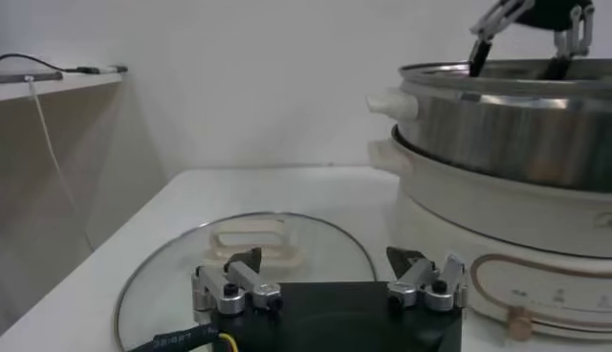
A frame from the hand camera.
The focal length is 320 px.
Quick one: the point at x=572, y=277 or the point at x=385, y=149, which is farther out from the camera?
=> point at x=385, y=149
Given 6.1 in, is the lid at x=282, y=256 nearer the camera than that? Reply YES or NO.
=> NO.
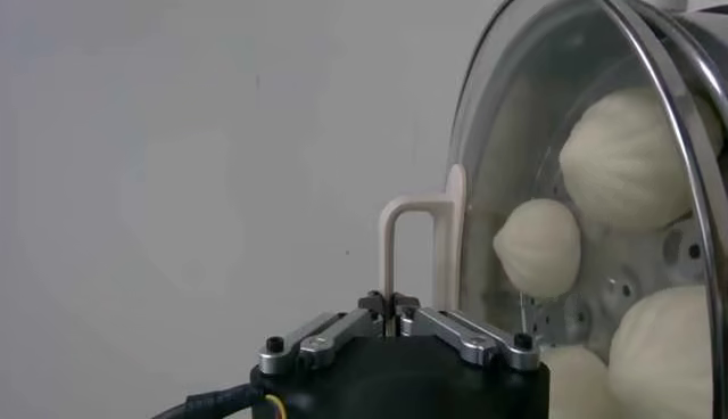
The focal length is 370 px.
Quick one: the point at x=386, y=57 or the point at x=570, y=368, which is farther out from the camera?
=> point at x=386, y=57
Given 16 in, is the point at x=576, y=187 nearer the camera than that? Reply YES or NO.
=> YES.
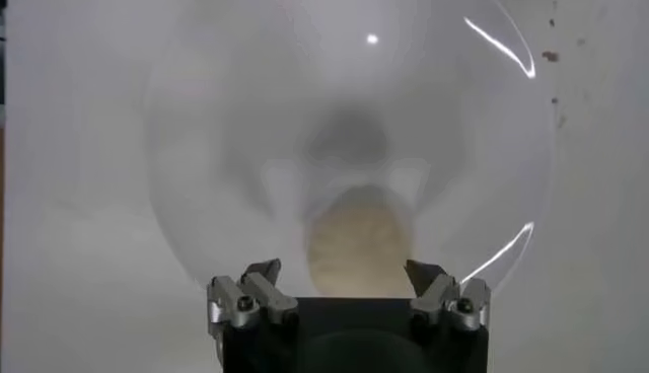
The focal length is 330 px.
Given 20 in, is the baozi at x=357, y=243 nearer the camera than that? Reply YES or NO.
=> YES.
